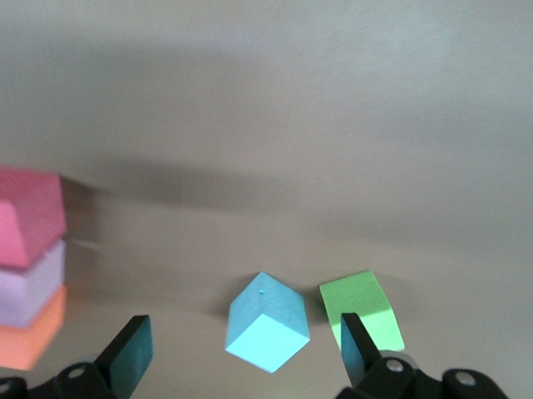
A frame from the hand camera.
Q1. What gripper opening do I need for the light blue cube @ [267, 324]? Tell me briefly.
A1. For the light blue cube @ [267, 324], the width is 3.5in.

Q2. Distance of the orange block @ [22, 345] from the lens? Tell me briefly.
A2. In this image, the depth of the orange block @ [22, 345] is roughly 11.4in.

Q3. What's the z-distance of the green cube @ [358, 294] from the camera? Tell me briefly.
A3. The z-distance from the camera to the green cube @ [358, 294] is 12.7in.

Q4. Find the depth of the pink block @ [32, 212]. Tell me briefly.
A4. The distance from the camera to the pink block @ [32, 212] is 10.1in.

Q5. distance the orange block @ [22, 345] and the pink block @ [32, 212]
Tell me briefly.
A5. The Euclidean distance from the orange block @ [22, 345] to the pink block @ [32, 212] measures 5.2in.

